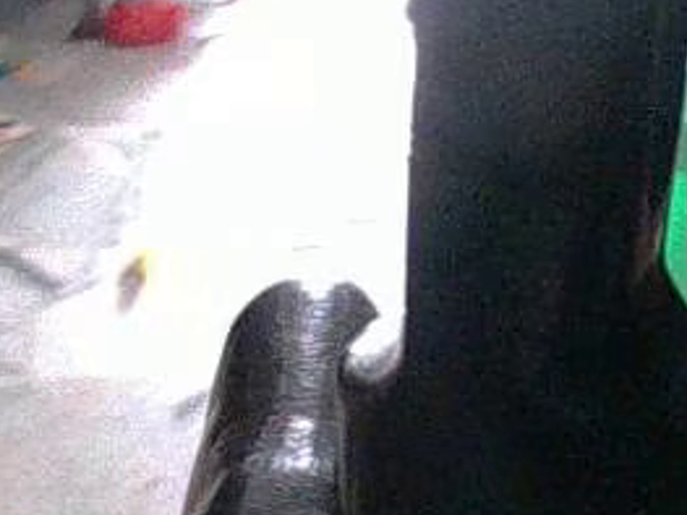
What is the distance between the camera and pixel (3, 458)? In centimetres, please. roughly 109.2 centimetres
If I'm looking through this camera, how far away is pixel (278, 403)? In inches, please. roughly 3.0 inches
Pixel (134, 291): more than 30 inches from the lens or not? yes
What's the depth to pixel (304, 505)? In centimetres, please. roughly 6.6 centimetres
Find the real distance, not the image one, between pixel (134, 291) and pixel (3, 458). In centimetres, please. roughly 34.4 centimetres
